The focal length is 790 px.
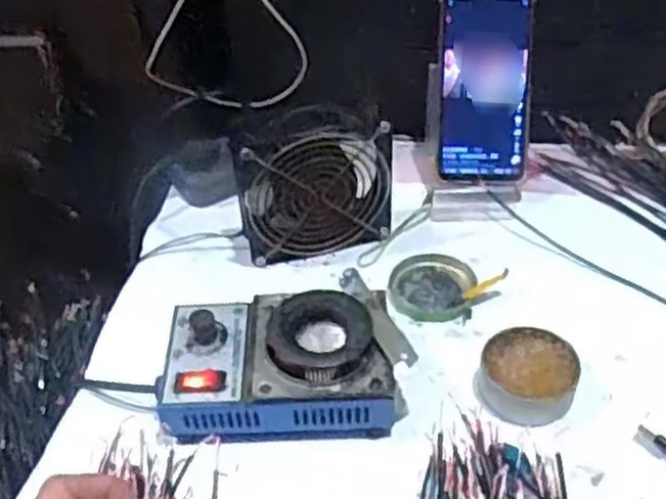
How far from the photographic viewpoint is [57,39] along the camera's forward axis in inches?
27.73

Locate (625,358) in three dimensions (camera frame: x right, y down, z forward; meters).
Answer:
(0.204, 0.076, 0.554)

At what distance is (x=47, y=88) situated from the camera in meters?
0.73

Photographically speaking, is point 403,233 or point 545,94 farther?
point 545,94

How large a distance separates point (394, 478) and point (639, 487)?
5.79 inches

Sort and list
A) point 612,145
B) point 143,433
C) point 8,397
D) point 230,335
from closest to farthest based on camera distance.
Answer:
point 143,433, point 230,335, point 612,145, point 8,397

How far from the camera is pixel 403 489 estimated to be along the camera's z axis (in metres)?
0.49

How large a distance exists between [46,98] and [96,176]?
8.5cm

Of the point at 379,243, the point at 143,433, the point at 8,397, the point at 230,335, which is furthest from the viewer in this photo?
the point at 8,397

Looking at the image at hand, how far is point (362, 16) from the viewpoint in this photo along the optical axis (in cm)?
69.4

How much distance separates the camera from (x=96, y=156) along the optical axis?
76.3 cm

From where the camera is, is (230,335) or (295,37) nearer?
(230,335)

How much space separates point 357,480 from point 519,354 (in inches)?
5.46

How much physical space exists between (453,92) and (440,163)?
0.06 meters

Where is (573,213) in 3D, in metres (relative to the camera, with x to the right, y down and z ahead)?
(0.200, -0.030, 0.662)

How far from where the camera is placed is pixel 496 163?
67.4 centimetres

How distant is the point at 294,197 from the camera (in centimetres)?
61.1

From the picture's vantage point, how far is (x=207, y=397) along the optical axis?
1.628 ft

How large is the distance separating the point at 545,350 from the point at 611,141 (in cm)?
28.1

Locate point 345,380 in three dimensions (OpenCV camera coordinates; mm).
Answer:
(8, 83, 498)

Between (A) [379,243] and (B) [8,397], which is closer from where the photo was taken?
(A) [379,243]

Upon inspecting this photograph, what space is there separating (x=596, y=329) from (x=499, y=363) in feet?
0.29

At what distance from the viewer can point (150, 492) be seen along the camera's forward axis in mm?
442
